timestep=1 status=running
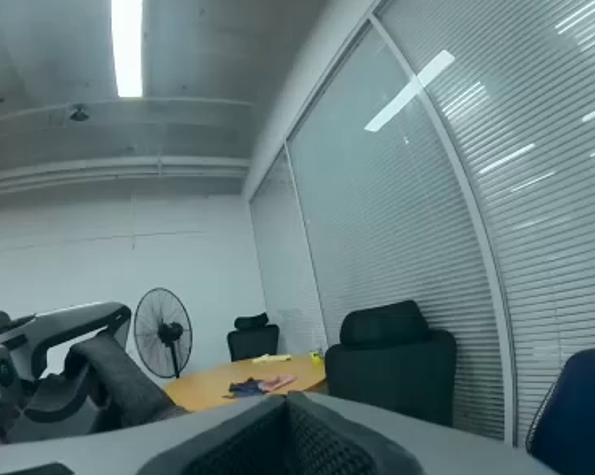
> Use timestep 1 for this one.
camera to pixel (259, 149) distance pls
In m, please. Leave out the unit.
2.3
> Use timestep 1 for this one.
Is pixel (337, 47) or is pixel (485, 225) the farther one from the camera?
pixel (337, 47)
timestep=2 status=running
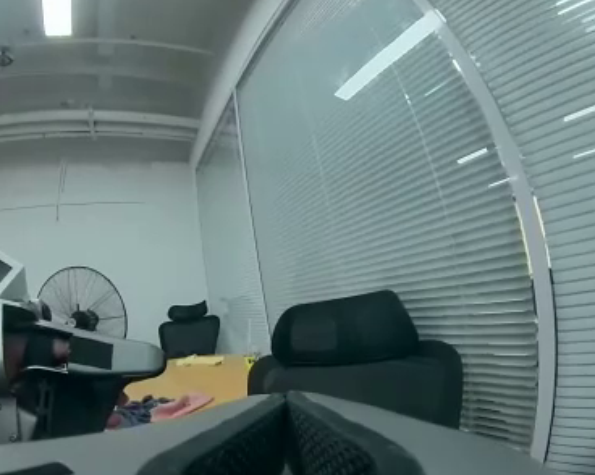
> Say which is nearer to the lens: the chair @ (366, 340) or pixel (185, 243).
chair @ (366, 340)
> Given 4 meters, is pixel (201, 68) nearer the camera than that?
Yes
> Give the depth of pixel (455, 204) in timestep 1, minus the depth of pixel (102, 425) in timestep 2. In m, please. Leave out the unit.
0.7
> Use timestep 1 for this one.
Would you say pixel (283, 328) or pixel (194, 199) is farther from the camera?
pixel (194, 199)
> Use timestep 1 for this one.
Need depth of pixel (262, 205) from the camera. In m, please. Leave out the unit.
2.4
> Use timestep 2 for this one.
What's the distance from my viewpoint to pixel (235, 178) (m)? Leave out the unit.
1.5
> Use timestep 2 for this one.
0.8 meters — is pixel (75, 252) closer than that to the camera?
No
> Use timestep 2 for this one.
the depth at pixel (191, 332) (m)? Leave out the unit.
1.7
